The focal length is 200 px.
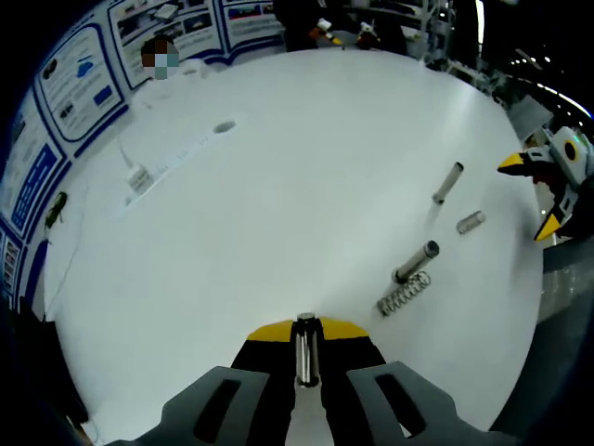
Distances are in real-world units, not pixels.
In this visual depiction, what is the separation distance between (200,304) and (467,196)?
13.50 inches

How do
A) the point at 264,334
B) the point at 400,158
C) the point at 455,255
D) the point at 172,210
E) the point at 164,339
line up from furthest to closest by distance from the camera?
the point at 400,158, the point at 172,210, the point at 455,255, the point at 164,339, the point at 264,334

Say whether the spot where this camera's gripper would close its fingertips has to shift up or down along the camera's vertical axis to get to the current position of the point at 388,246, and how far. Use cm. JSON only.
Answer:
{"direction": "up", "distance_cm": 4.0}

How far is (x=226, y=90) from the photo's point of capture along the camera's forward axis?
426 millimetres

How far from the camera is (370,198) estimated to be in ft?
0.658

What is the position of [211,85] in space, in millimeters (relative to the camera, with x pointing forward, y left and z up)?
(491, 309, 483)

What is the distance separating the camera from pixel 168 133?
328 millimetres

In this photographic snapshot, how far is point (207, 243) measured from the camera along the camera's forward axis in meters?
0.183

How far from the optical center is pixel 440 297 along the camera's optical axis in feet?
0.460

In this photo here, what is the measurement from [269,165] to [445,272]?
0.765 feet

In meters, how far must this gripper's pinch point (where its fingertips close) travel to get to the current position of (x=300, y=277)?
0.050

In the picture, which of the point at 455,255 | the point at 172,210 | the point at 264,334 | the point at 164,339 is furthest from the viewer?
the point at 172,210

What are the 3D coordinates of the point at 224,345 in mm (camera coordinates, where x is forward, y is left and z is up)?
(133, 64, -98)

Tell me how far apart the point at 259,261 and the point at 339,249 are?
0.237ft

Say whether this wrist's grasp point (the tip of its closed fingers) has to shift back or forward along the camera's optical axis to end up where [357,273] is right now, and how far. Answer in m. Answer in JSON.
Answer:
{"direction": "forward", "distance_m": 0.045}

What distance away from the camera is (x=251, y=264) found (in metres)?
0.170

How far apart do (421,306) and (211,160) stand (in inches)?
12.19

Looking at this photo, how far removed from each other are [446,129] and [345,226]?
0.345 meters

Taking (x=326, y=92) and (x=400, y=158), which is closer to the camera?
(x=400, y=158)

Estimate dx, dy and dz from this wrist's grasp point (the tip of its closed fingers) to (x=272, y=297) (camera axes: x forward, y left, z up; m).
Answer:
(0.039, 0.028, 0.000)

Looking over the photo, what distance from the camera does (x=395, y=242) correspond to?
173 millimetres

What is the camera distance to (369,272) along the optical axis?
16.0cm

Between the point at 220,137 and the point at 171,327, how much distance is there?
282 millimetres

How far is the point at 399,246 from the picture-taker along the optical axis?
170 mm

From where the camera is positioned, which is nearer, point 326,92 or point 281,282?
point 281,282

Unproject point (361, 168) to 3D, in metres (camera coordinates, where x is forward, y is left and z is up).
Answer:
(0.224, -0.073, 0.071)

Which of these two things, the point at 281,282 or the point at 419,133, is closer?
the point at 281,282
